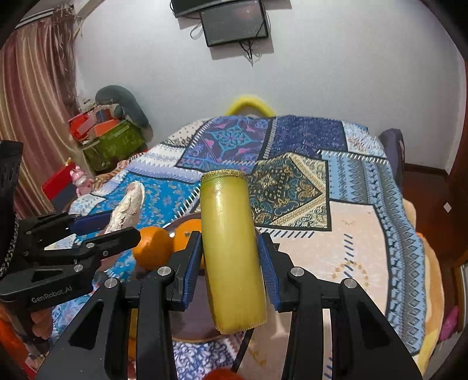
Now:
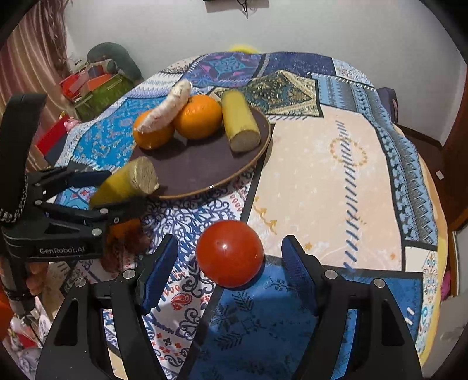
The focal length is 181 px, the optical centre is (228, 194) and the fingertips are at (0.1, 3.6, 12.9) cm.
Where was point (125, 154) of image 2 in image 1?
[127, 265]
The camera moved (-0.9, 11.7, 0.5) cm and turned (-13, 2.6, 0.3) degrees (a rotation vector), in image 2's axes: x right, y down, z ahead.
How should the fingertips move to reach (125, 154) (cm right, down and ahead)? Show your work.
Match in image 1: (127, 265)
Lens distortion: too large to triangulate
Estimated depth ≈ 24.1 cm
Right of the camera ≈ -15.9 cm
Down from the camera ≈ -6.0 cm
Offset = (right, down, depth) − fingertips = (-15.9, -6.0, 24.1) − (0.1, 3.6, 12.9) = (-16.0, -9.6, 11.2) cm
Would the fingertips close on that exact spot? no
